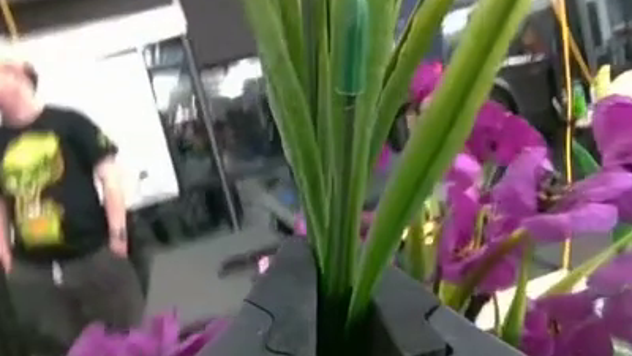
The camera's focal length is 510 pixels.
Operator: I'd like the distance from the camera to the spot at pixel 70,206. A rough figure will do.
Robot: That's 192 centimetres.
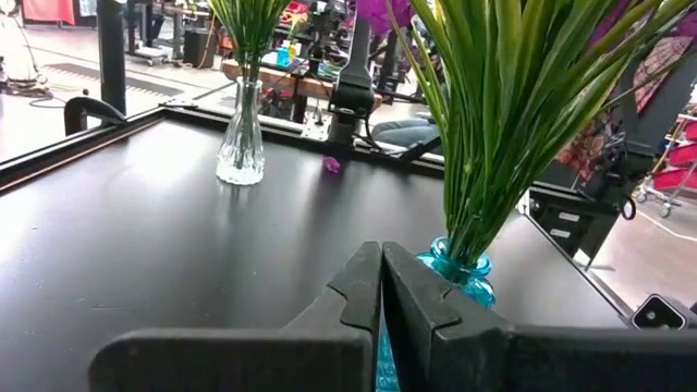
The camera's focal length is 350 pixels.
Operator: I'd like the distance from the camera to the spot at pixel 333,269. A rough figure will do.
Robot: That's 38 centimetres.
